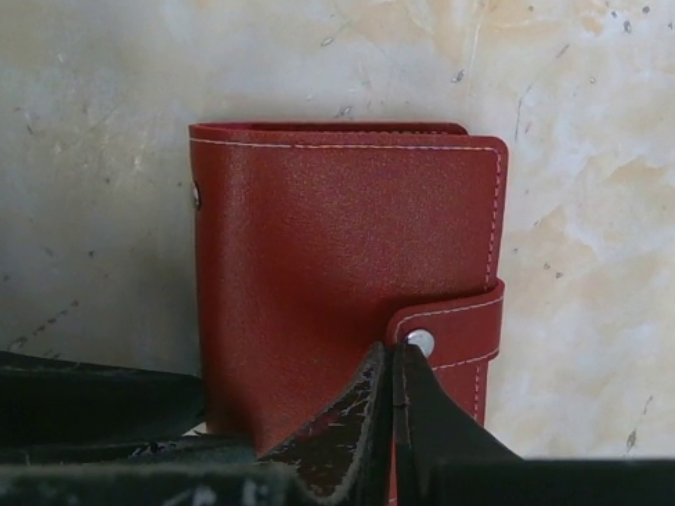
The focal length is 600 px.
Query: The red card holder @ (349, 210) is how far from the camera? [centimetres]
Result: 14.2 cm.
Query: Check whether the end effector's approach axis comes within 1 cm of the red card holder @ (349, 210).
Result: Nope.
